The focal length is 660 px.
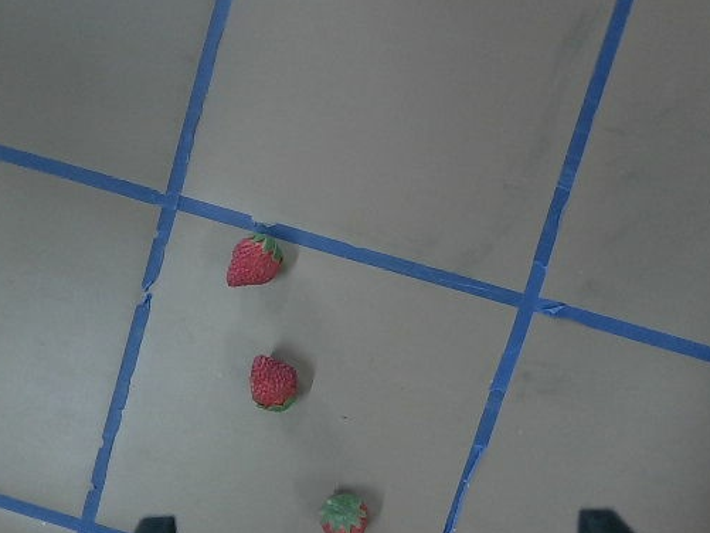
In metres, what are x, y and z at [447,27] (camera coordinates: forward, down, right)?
(0.421, -0.149, 0.057)

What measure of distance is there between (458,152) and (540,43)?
8.3cm

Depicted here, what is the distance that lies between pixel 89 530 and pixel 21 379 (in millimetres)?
117

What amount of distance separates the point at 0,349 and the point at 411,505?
0.300 m

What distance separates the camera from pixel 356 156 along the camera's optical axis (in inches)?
16.82

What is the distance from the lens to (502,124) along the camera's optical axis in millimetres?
426

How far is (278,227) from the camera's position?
43.1cm

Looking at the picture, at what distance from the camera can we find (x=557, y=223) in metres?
0.431

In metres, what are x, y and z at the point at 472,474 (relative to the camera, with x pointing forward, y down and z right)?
(0.444, 0.140, 0.079)

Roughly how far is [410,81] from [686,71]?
17.1cm

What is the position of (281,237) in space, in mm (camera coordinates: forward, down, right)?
(432, -19, -49)

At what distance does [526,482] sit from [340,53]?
308 mm

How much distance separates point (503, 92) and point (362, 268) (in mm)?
142

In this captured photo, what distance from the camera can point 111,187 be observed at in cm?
42.8

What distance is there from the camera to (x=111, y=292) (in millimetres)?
434

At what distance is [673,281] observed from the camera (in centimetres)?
43.4

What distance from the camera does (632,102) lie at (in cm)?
42.5

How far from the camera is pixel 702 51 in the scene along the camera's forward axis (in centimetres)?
42.2
